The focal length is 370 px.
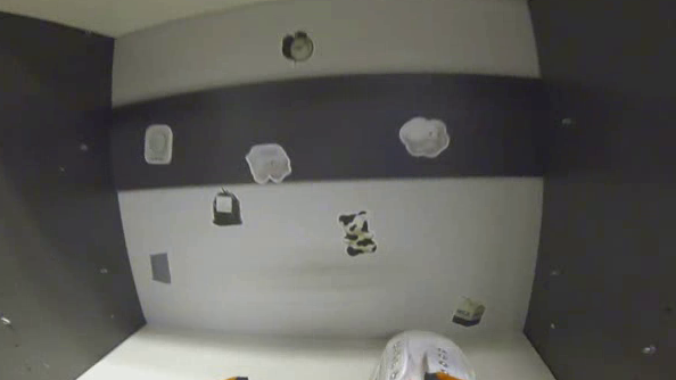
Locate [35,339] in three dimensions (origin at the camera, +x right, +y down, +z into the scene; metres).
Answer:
(-0.285, 0.151, 0.226)

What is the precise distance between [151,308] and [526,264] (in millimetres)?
470

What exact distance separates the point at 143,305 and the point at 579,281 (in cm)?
50.5

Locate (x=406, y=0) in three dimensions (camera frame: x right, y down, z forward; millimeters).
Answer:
(74, -236, 344)

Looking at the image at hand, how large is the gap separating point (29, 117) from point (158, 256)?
0.805 feet

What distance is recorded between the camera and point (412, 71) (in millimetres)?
354

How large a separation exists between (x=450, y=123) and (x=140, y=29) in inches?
15.42

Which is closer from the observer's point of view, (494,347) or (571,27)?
(571,27)

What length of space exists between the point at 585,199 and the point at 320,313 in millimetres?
308

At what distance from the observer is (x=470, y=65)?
0.346 m

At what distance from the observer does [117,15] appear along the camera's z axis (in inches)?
12.29

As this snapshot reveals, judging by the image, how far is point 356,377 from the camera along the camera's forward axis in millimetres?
312

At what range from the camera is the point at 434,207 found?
369 millimetres

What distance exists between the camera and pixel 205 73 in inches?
14.64

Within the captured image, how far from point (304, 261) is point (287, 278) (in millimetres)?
31

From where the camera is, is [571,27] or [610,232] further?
[571,27]

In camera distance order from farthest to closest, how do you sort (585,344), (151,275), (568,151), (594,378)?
(151,275) > (568,151) > (585,344) > (594,378)

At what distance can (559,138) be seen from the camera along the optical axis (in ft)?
0.994

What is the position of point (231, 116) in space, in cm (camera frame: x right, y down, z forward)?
(-11.4, -9.1, 37.5)

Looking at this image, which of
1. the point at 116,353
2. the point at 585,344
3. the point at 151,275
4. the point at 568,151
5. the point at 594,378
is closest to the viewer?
the point at 594,378

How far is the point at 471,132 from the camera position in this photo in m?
0.355

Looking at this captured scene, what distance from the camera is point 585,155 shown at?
254 mm

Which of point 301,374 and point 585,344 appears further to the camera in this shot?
point 301,374
